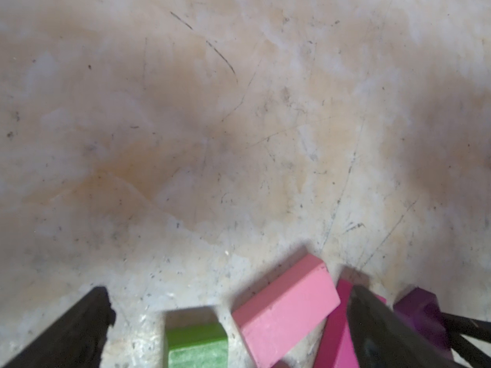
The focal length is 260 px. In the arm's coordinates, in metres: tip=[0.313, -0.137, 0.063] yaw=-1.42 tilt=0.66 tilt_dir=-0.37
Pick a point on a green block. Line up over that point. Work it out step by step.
Green block: pixel (196, 353)
Where the gripper would land: (191, 258)
Gap right in the picture ≈ -0.001 m
Gap up in the picture ≈ -0.038 m
Picture right, in the arm's axes = (cos(yaw), sin(yaw)) = (cos(-1.42), sin(-1.42)) = (0.150, -0.989)
Picture up, in the arm's axes = (-sin(yaw), cos(yaw)) = (0.989, 0.150)
Move = gap right * picture right + gap up * picture up = -0.001 * (0.150, -0.989) + (-0.038) * (0.989, 0.150) = (-0.038, -0.005) m
Goal = tip + move = (0.313, -0.137) + (-0.038, -0.005) = (0.275, -0.142) m
Distance to move = sqrt((-0.038)^2 + (-0.005)^2) = 0.038 m
Already lined up (within 0.02 m)? 0.038 >= 0.02, so no
